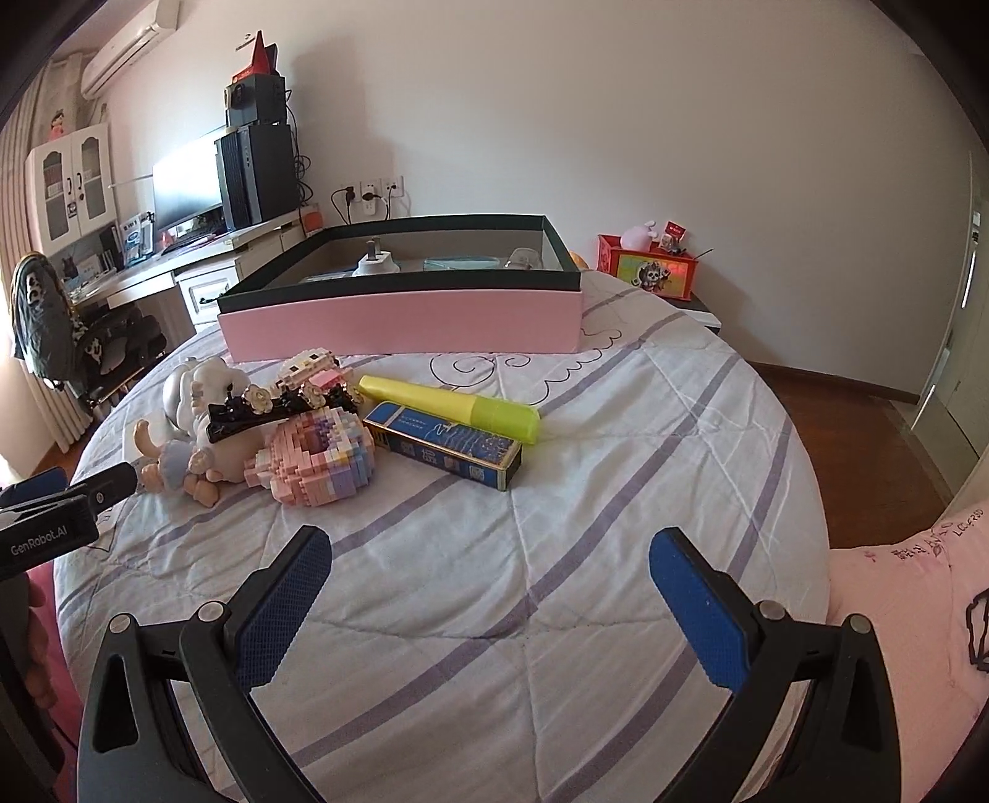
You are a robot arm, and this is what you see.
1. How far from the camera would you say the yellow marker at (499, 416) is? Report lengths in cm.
It's 17.8 centimeters away.
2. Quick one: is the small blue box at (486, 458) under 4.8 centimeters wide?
yes
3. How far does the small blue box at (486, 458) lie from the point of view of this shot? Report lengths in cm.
It's roughly 16.5 centimeters from the lens.
